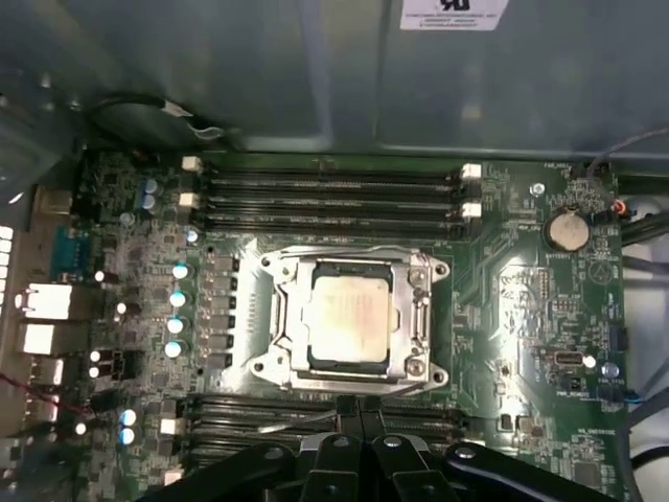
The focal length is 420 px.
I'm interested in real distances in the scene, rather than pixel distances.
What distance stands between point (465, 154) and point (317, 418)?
0.16 m

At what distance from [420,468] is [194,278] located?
0.17 meters

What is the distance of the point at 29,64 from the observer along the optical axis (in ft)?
0.53

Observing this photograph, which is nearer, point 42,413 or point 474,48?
point 474,48

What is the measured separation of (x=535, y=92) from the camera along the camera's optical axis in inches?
6.51

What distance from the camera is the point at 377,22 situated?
13.1cm

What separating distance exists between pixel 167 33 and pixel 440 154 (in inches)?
5.74

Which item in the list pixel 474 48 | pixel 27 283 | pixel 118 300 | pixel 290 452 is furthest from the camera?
pixel 118 300

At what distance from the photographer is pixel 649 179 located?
0.779 feet

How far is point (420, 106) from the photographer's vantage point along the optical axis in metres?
0.18

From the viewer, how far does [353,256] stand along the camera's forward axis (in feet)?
0.73

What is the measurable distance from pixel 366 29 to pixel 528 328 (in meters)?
0.17

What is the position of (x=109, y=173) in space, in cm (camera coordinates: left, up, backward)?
(13.0, 4.8, -24.0)

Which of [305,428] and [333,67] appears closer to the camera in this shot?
[333,67]

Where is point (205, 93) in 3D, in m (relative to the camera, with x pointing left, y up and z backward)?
(0.057, 0.073, -0.185)

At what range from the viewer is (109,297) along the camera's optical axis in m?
0.23

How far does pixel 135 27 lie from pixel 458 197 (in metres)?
0.16

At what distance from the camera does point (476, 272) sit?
221 mm

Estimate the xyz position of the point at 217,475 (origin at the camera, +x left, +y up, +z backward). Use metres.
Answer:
(0.027, -0.052, -0.097)

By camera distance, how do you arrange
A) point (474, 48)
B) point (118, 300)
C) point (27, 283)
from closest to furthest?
point (474, 48), point (27, 283), point (118, 300)

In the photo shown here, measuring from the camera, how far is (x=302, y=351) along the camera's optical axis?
0.699 feet

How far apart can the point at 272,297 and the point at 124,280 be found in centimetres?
8.4

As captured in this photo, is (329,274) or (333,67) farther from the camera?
(329,274)
